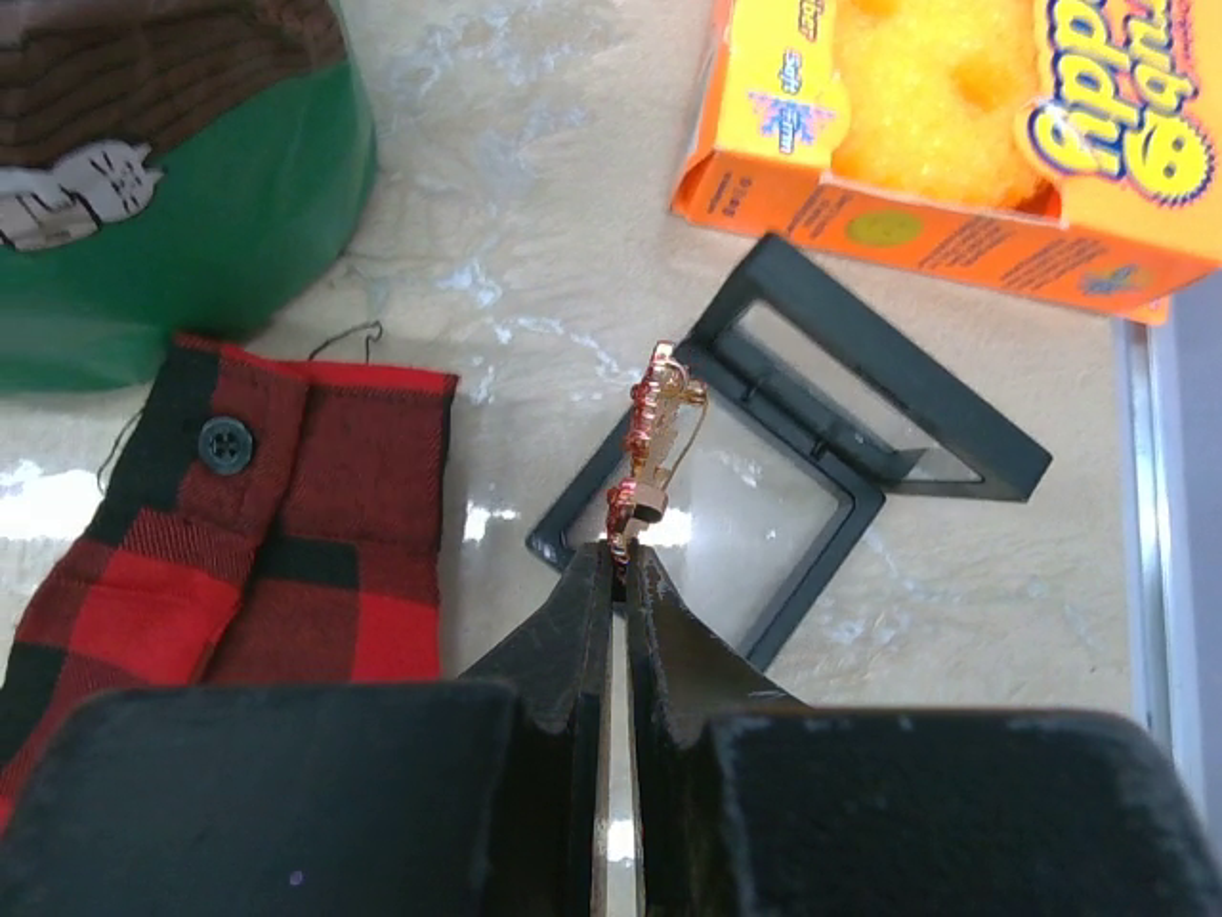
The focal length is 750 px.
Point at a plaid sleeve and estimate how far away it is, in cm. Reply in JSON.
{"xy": [287, 568], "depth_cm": 17.9}
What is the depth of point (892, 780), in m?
0.031
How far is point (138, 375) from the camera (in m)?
0.179
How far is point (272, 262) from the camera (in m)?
0.168
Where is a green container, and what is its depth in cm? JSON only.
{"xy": [184, 211], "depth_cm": 13.0}
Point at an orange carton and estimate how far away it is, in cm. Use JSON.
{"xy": [1121, 125], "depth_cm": 18.8}
